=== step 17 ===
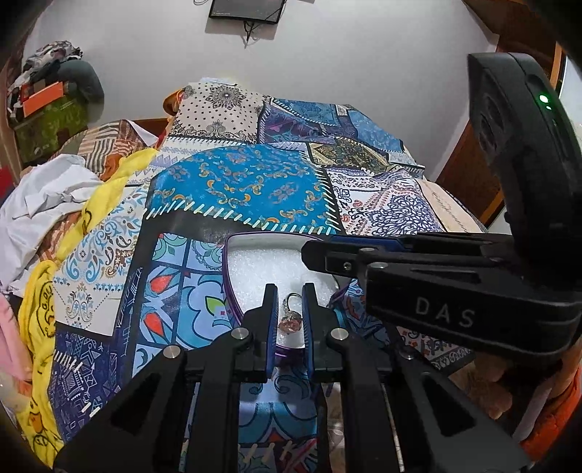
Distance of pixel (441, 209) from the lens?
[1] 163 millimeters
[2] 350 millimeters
[2]
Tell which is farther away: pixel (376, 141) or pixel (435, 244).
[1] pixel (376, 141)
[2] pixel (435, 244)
[1]
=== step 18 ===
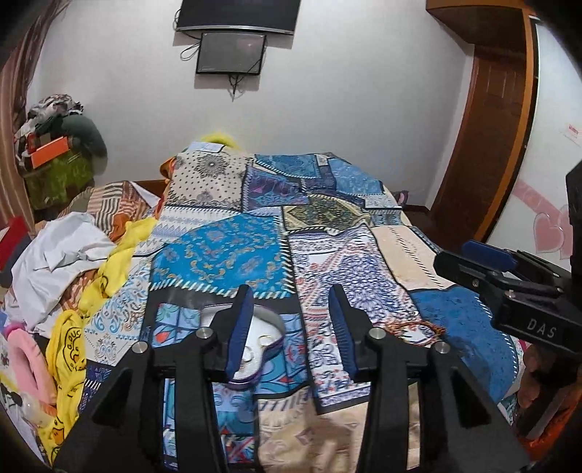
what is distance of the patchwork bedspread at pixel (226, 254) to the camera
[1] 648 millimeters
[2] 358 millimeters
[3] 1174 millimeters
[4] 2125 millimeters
[2]
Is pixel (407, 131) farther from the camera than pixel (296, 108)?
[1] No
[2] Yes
[2]
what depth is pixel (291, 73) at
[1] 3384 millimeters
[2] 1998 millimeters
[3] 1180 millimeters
[3]
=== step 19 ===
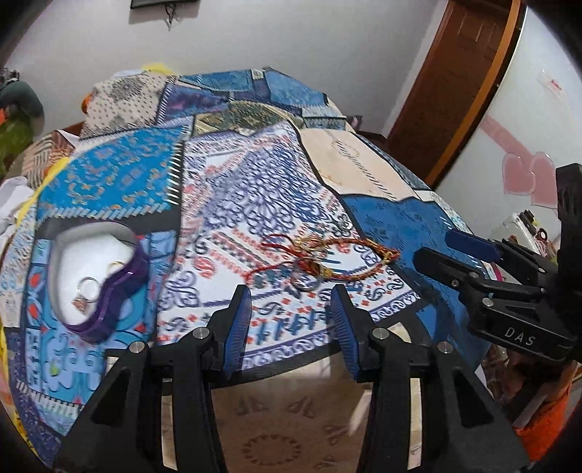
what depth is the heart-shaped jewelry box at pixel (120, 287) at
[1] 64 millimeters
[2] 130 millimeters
[2]
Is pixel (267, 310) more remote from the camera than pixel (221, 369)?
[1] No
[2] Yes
[2]
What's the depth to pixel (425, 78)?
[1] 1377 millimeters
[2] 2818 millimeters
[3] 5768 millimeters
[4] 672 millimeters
[1]
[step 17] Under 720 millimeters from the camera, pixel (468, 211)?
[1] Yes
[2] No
[1]
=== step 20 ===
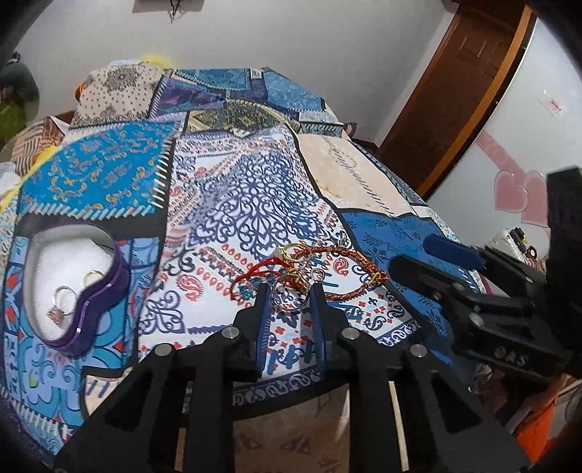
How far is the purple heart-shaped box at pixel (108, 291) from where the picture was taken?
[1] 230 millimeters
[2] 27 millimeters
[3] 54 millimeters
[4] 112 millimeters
[4]
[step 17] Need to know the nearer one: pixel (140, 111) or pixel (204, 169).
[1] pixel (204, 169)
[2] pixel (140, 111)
[1]
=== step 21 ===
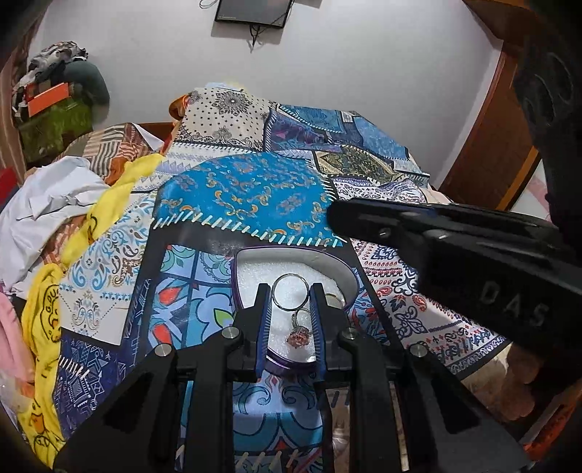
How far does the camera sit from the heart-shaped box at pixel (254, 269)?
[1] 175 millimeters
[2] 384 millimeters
[1]
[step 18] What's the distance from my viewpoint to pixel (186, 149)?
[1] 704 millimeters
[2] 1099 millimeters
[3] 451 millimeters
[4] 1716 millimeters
[1]
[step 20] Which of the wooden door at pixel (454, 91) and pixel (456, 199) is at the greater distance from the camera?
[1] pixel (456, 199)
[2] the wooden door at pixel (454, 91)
[2]
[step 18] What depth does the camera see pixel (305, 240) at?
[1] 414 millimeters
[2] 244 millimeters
[1]
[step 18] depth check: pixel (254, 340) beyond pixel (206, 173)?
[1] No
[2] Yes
[1]
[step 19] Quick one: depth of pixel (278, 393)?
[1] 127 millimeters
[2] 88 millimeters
[2]
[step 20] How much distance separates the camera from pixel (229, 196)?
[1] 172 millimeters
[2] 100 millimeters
[1]
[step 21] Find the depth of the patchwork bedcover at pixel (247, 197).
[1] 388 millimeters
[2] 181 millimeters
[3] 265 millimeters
[3]
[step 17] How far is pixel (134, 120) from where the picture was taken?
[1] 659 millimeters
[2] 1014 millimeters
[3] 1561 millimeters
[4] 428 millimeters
[1]
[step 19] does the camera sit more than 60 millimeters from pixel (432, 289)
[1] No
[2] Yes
[2]
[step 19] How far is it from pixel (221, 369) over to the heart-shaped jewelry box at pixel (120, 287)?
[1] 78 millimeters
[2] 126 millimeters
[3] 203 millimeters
[2]
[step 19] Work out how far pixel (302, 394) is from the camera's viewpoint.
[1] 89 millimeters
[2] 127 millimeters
[1]
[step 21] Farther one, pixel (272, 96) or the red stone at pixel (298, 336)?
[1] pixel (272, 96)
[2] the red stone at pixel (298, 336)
[1]
